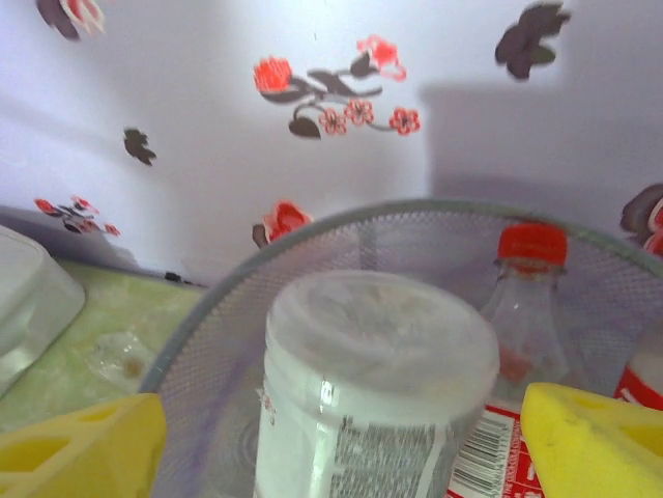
1. Compute the distance along the gripper's forward axis from the finger tips to the label at (493, 467).
A. 1.3 inches
B. 1.9 inches
A. 1.3 inches
2. I need to center on the label at (493, 467). Shift left or right?
A. left
B. right
B. right
